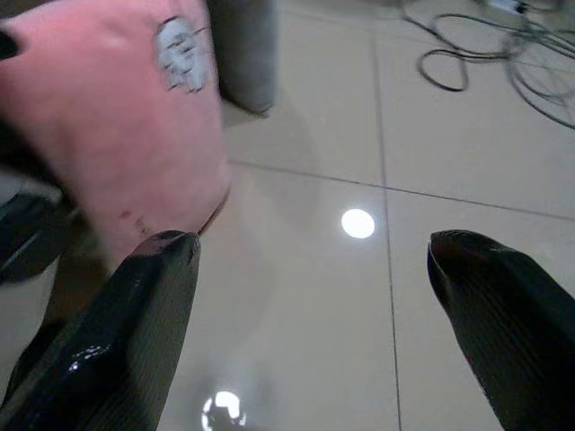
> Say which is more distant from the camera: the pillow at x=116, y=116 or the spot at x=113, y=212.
the spot at x=113, y=212
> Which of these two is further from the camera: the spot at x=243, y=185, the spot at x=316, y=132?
the spot at x=316, y=132
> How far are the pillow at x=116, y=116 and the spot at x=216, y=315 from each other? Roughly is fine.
around 0.33 metres
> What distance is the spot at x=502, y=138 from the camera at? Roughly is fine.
around 0.88 metres
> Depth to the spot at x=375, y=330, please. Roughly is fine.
around 0.60 metres
